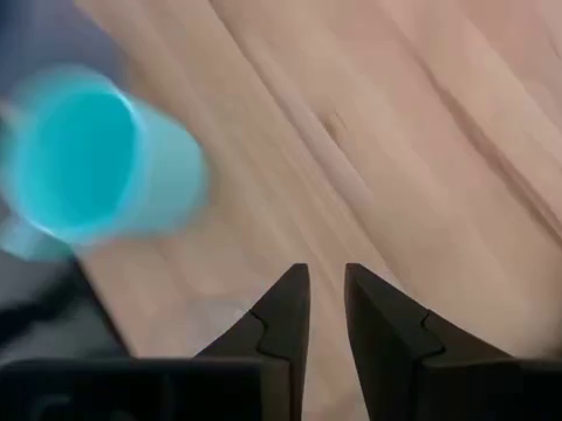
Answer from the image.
| pixel x=367, y=176 camera depth (cm) | 29.7 |
| further back: pixel x=386, y=336 or pixel x=227, y=52 | pixel x=227, y=52 |
| point-to-point distance pixel x=185, y=101–pixel x=130, y=333 (cm) | 17.9 |
| pixel x=242, y=101 depth from viewpoint (cm) | 27.3 |
| depth of pixel x=185, y=101 (cm) | 28.1 |
